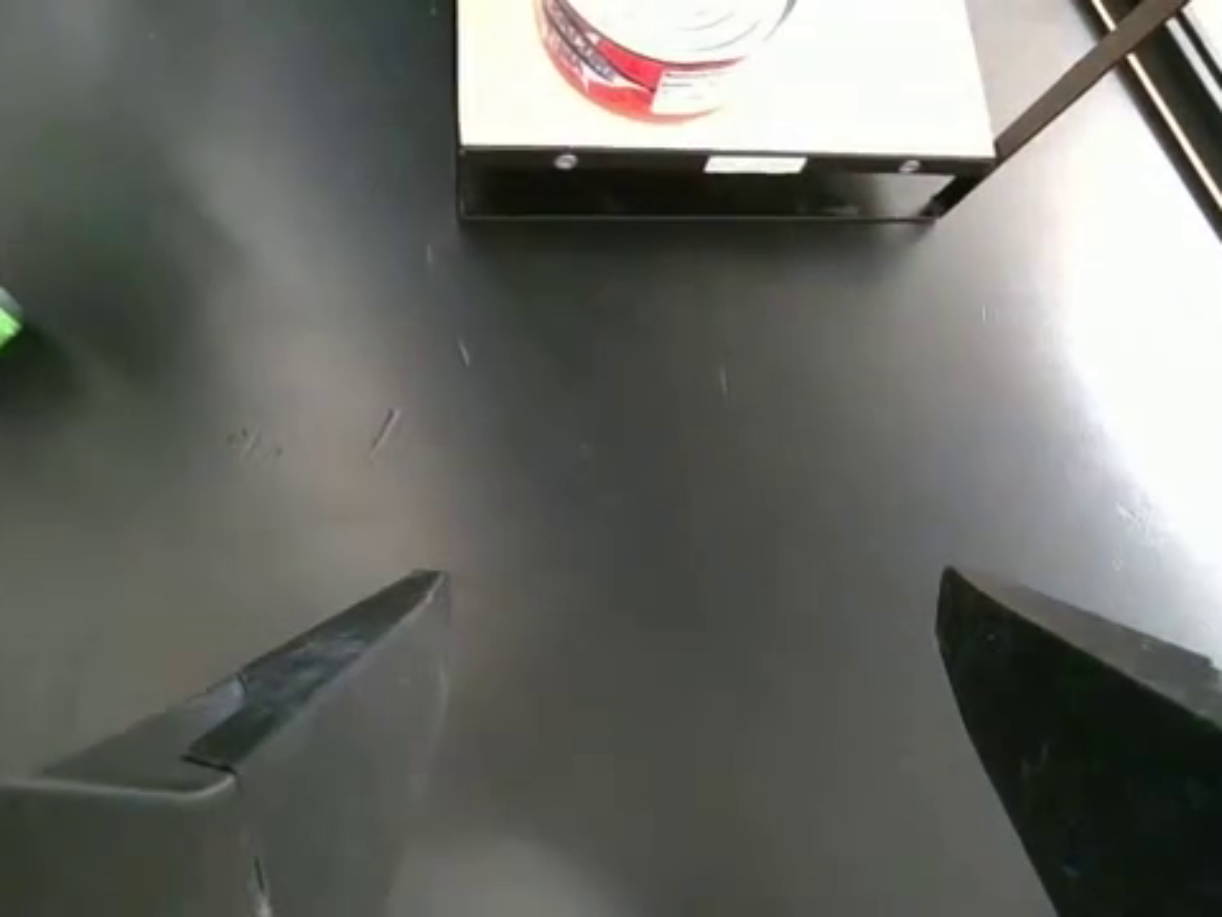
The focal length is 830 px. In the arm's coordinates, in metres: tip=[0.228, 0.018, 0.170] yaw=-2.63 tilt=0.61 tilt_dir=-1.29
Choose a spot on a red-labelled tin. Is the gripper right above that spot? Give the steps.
Red-labelled tin: pixel (665, 39)
Spot straight below the gripper: (574, 635)
Gap right in the picture ≈ 0.017 m
Gap up in the picture ≈ 0.184 m
Picture right, in the arm's axes = (cos(yaw), sin(yaw)) = (cos(-2.63), sin(-2.63)) = (-0.872, -0.490)
Picture up, in the arm's axes = (-sin(yaw), cos(yaw)) = (0.490, -0.872)
Move = gap right × picture right + gap up × picture up = 0.017 × (-0.872, -0.490) + 0.184 × (0.490, -0.872) = (0.075, -0.169) m
New position = tip + move = (0.228, 0.018) + (0.075, -0.169) = (0.303, -0.151) m
Length of the move = √(0.075² + (-0.169)²) = 0.185 m
Lined up (within 0.02 m)? 0.185 ≥ 0.02, so no
